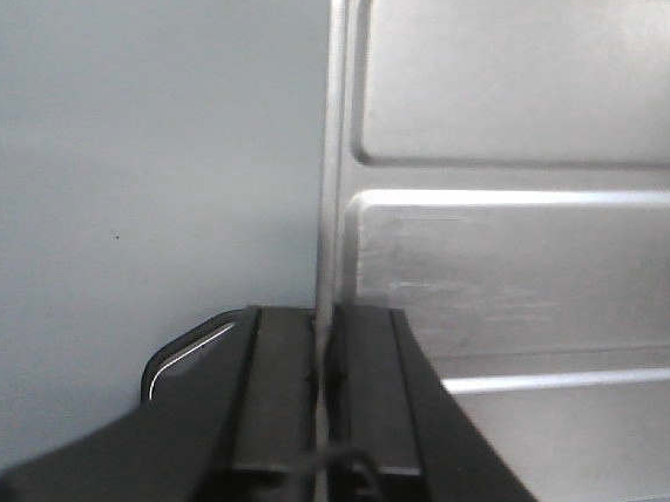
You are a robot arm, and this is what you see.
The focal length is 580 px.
* **the silver tray at [514, 263] camera distance:** 14.0 cm.
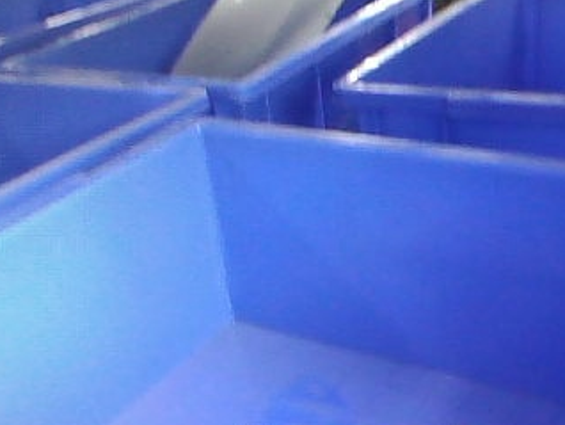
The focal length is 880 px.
* **the blue box at [525, 264] camera distance:** 54.9 cm.
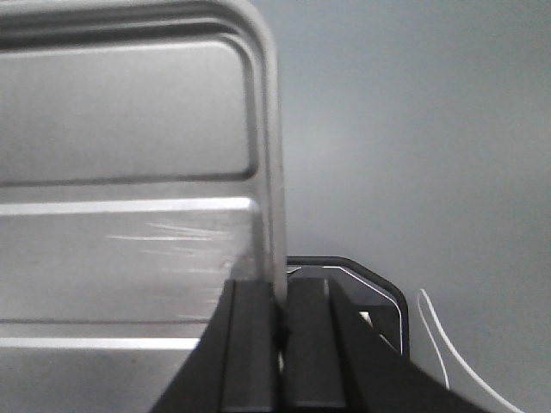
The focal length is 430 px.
* **the spot at pixel [86, 126] camera distance:** 11.7 cm.
